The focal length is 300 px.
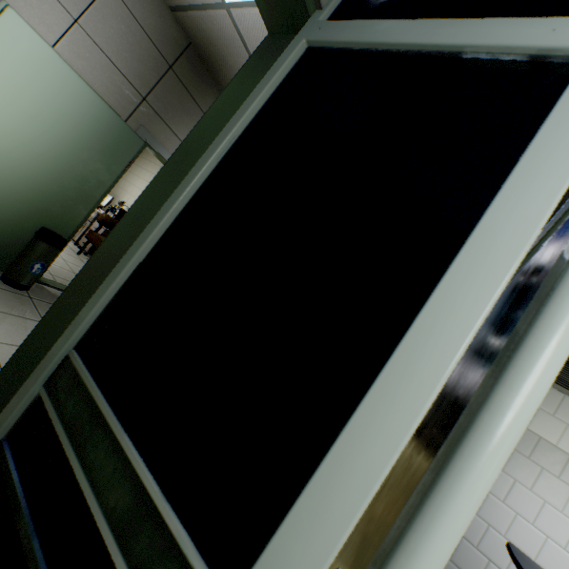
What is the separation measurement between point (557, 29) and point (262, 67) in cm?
72

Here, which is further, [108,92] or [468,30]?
[108,92]

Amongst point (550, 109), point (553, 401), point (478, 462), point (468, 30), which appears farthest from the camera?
point (553, 401)

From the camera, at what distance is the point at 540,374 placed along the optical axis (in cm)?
35

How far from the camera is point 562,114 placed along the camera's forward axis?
0.47 metres

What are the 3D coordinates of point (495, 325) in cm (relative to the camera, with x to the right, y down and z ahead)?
(52, 10, 75)

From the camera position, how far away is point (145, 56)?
3.28 meters

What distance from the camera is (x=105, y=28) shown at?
2940 millimetres

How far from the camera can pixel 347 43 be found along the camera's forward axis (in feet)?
2.50

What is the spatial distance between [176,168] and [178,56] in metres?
3.58

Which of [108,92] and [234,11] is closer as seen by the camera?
[234,11]

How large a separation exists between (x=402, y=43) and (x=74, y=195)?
145 inches

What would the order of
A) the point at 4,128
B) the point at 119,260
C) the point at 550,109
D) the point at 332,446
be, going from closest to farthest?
the point at 332,446, the point at 550,109, the point at 119,260, the point at 4,128

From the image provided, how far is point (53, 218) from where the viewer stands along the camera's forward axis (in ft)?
10.7

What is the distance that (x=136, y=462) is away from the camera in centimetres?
56

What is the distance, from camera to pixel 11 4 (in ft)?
8.09

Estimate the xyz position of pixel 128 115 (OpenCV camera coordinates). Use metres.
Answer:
(-1.77, -1.91, 3.42)

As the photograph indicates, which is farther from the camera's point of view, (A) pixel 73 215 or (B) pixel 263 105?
(A) pixel 73 215

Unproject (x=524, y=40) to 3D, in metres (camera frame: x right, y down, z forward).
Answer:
(0.44, -0.44, 0.55)

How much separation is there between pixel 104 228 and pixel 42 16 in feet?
13.6

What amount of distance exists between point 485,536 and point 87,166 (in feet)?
18.0

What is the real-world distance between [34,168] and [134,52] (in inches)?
62.6

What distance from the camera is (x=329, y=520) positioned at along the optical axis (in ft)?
1.31
